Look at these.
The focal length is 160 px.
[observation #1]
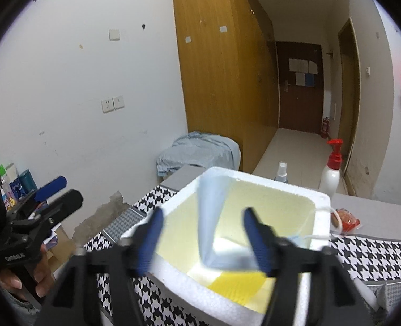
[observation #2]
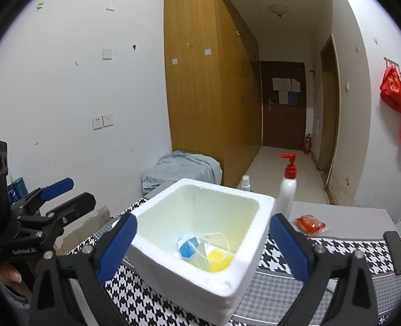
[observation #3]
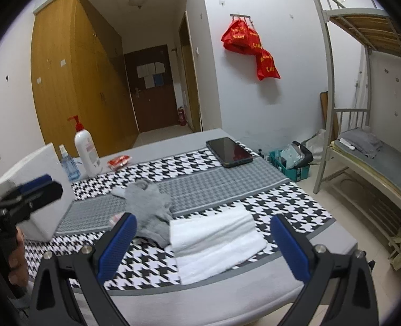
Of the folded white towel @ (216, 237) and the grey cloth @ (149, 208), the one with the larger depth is the grey cloth.
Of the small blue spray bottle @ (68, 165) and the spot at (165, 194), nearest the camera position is the spot at (165, 194).
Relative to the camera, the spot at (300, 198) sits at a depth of 0.24 m.
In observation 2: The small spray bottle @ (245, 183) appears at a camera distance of 0.38 m.
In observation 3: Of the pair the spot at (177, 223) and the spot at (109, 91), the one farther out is the spot at (109, 91).
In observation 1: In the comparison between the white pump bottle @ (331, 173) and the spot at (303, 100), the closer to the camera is the white pump bottle @ (331, 173).
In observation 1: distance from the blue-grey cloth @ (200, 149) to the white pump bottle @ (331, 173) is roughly 1.14 m
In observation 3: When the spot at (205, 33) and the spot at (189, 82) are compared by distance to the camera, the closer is the spot at (205, 33).
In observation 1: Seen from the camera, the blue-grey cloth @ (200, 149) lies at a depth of 1.33 m.
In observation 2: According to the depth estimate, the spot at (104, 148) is 1.03 m from the camera.
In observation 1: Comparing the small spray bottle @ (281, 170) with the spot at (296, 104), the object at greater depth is the spot at (296, 104).
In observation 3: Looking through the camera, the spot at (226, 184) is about 0.31 m away.
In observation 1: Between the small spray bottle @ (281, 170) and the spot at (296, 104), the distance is 3.53 m.
